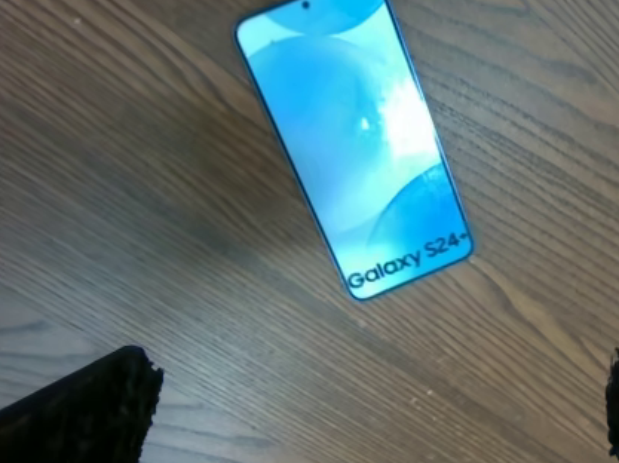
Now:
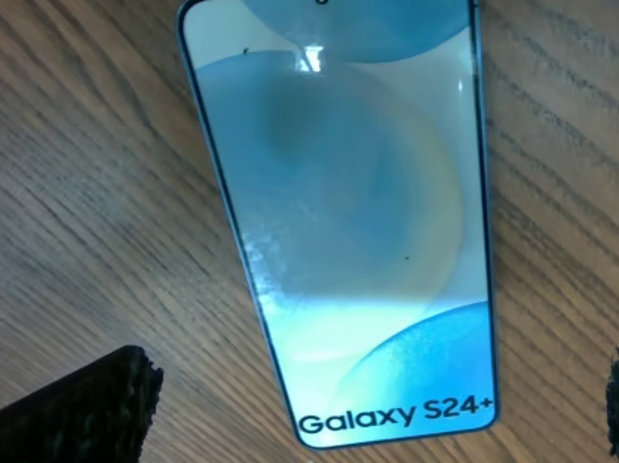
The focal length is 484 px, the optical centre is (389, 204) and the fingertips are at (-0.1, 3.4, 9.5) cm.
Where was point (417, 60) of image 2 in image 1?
[362, 25]
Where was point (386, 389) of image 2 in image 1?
[397, 240]
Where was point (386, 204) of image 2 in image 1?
[366, 111]
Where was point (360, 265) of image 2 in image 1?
[361, 155]
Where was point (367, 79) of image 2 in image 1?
[340, 42]
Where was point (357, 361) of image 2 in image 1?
[374, 224]
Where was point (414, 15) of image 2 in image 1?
[355, 3]
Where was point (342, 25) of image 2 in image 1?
[320, 17]
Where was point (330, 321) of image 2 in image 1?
[352, 197]
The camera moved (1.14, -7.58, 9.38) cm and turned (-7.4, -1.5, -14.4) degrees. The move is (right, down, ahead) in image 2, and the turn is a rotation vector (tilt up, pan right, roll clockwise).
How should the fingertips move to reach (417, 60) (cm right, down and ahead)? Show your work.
Match in image 1: (362, 25)
Lens distortion: small
Corrected for the turn = (362, 25) rotated by (7.4, 1.5, 14.4) degrees = (430, -49)
Parallax in y = -49 - 60 = -109 px
Pixels from centre = -49 - 204 = -253 px
Depth = (focal length · move down - pixels from centre · move ahead) / parallax = (484 · (-7.58) - (-253) · 9.38) / (-109) = (-3668.72 - (-2373.14)) / (-109) = -1295.58 / (-109) = 11.9 cm
Right of the camera = (x - centre x) · depth / focal length = (417 - 389) · 11.9 / 484 = 0.7 cm
Down from the camera = (y - centre y) · depth / focal length = (60 - 204) · 11.9 / 484 = -3.5 cm
Offset = (right, down, depth) - fingertips = (0.7, -3.5, 11.9) - (-0.1, 3.4, 9.5) = (0.8, -6.9, 2.4) cm
Between the fingers? no
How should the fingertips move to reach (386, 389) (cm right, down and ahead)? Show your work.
Match in image 1: (397, 240)
Lens distortion: small
Corrected for the turn = (397, 240) rotated by (7.4, 1.5, 14.4) degrees = (408, 180)
Parallax in y = 180 - 389 = -209 px
Pixels from centre = 180 - 204 = -24 px
Depth = (focal length · move down - pixels from centre · move ahead) / parallax = (484 · (-7.58) - (-24) · 9.38) / (-209) = (-3668.72 - (-225.12)) / (-209) = -3443.6 / (-209) = 16.5 cm
Right of the camera = (x - centre x) · depth / focal length = (386 - 389) · 16.5 / 484 = -0.1 cm
Down from the camera = (y - centre y) · depth / focal length = (389 - 204) · 16.5 / 484 = 6.3 cm
Offset = (right, down, depth) - fingertips = (-0.1, 6.3, 16.5) - (-0.1, 3.4, 9.5) = (0.0, 2.9, 7.0) cm
Between the fingers? no
